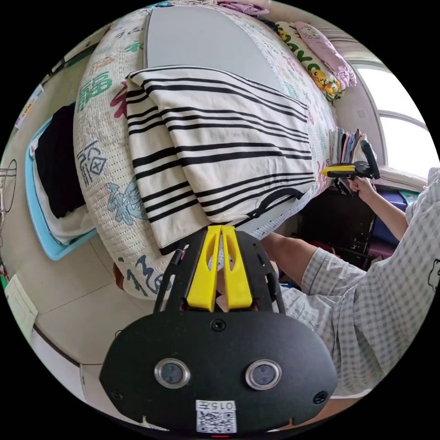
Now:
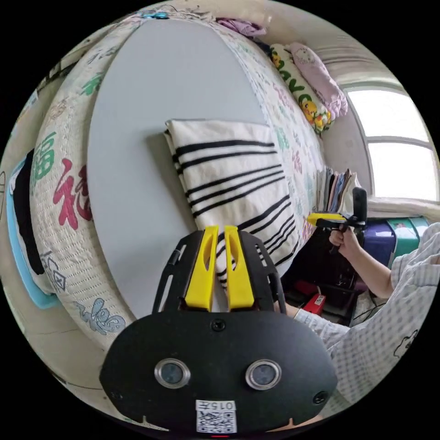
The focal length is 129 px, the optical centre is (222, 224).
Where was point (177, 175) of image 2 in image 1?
moved
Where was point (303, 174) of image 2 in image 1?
[315, 126]
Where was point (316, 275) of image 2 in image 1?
[331, 234]
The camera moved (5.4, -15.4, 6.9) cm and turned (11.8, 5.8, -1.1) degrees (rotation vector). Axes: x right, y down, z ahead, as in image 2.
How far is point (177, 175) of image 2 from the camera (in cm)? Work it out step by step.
Same point in image 1: it moved, so can't triangulate
Depth ≈ 16.3 cm
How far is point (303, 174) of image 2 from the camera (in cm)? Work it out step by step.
Same point in image 1: (315, 126)
Lens distortion: too large to triangulate
Depth ≈ 50.8 cm
